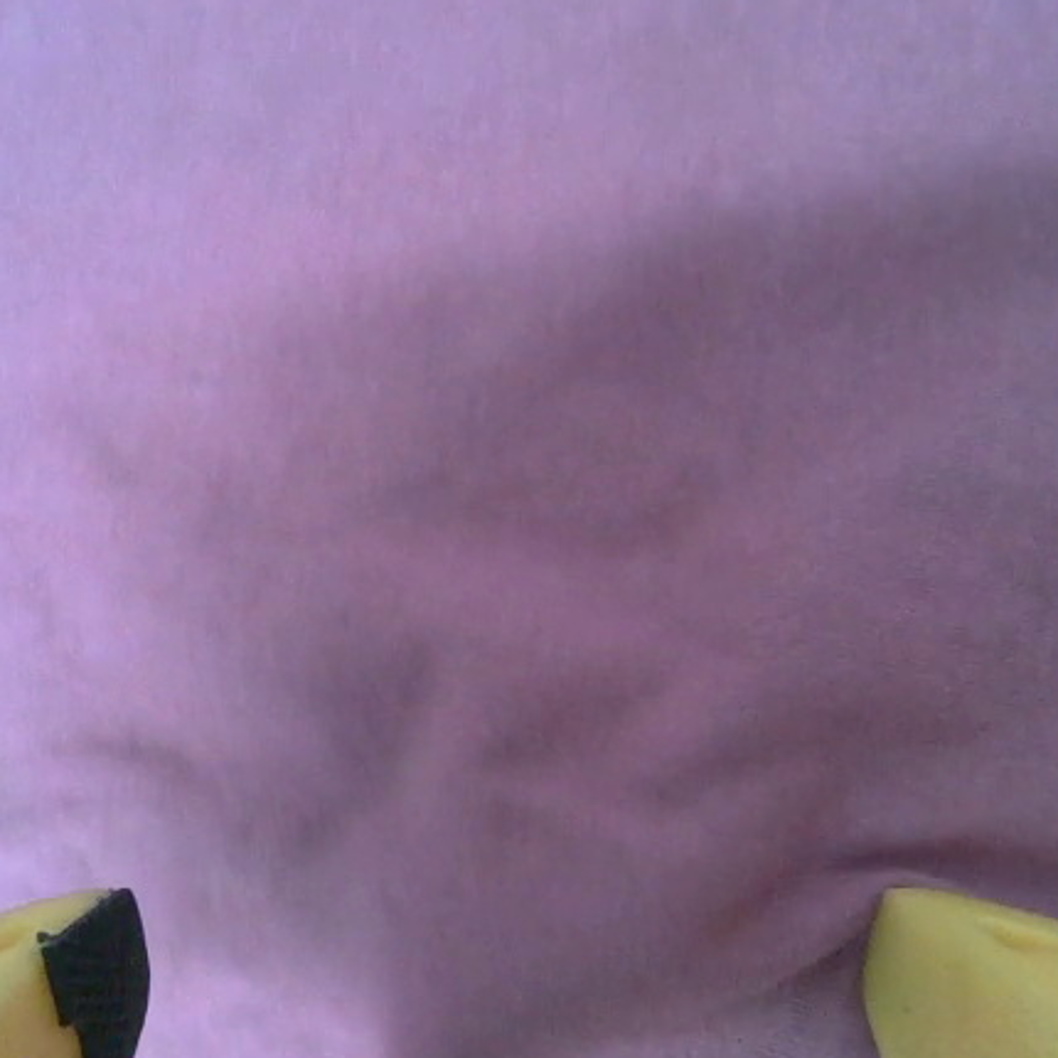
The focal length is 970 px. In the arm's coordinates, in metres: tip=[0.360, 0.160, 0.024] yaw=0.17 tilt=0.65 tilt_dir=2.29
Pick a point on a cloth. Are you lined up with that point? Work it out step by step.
Cloth: at (532, 488)
Spot straight below the gripper: (553, 906)
Gap right in the picture: about -0.001 m
Gap up in the picture: about 0.047 m
Picture right, in the arm's axes = (cos(yaw), sin(yaw)) = (cos(0.17), sin(0.17)) = (0.986, 0.169)
Picture up, in the arm's axes = (-sin(yaw), cos(yaw)) = (-0.169, 0.986)
Move = gap right * picture right + gap up * picture up = -0.001 * (0.986, 0.169) + 0.047 * (-0.169, 0.986) = (-0.009, 0.046) m
Target = tip + move = (0.360, 0.160) + (-0.009, 0.046) = (0.351, 0.206) m
Length of the move = sqrt((-0.009)^2 + 0.046^2) = 0.047 m
Lined up (within 0.02 m)? 0.047 >= 0.02, so no
